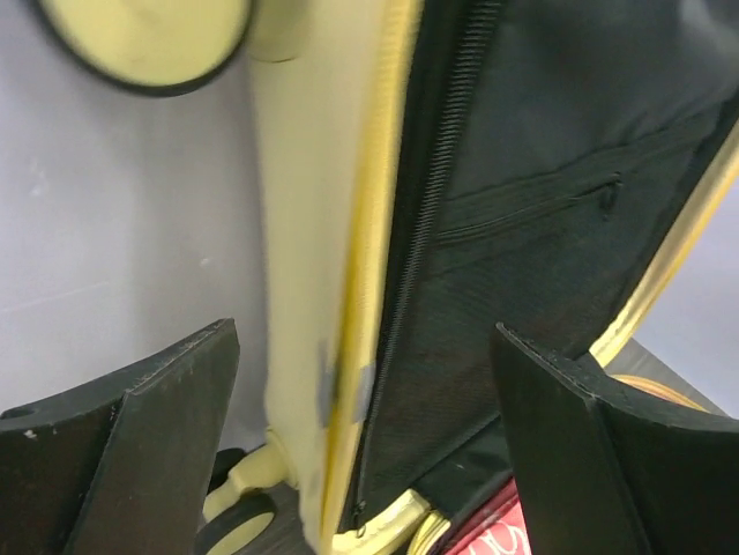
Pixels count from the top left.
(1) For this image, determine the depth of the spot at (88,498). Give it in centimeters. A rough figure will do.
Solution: Maybe 7 cm.
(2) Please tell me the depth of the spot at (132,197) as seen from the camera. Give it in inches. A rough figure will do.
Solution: I'd say 7 in.
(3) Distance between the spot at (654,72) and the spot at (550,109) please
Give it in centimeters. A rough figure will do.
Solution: ~9 cm
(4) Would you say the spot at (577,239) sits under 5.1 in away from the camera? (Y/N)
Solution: N
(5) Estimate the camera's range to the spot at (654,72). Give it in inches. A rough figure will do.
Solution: 9 in or so.
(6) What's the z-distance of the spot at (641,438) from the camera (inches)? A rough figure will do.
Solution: About 3 in from the camera.
